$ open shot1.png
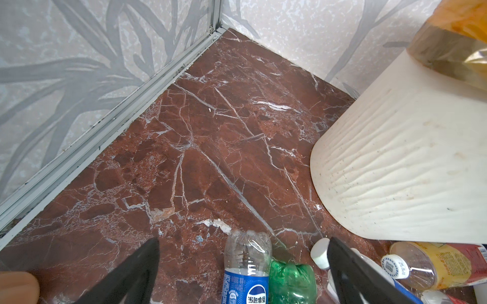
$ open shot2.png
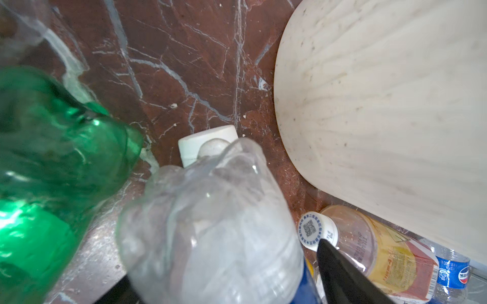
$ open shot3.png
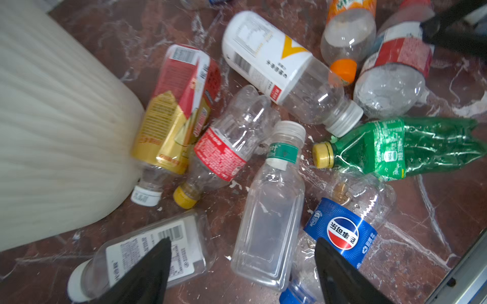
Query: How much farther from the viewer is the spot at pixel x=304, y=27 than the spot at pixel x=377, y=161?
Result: Around 8.0 centimetres deeper.
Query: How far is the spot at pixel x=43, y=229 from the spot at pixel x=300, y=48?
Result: Around 31.1 centimetres.
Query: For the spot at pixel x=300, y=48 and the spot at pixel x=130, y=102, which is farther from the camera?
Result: That would be the spot at pixel x=130, y=102.
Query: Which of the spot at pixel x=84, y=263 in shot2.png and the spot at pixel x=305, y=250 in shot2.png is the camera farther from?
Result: It's the spot at pixel x=305, y=250 in shot2.png.
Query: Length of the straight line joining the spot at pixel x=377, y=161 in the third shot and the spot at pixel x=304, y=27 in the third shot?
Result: Roughly 21.7 centimetres.
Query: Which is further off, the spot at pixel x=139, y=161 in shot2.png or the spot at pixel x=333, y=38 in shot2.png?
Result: Probably the spot at pixel x=139, y=161 in shot2.png.
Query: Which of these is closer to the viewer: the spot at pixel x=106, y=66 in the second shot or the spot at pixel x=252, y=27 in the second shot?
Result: The spot at pixel x=106, y=66 in the second shot, it seems.
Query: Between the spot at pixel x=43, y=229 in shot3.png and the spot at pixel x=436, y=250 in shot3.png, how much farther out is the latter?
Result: Roughly 3.8 centimetres farther from the camera.
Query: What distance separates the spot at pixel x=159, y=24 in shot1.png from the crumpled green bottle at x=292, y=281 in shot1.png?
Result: roughly 50.2 centimetres
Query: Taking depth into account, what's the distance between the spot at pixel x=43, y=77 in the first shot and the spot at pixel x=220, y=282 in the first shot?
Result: 36.1 centimetres or so.
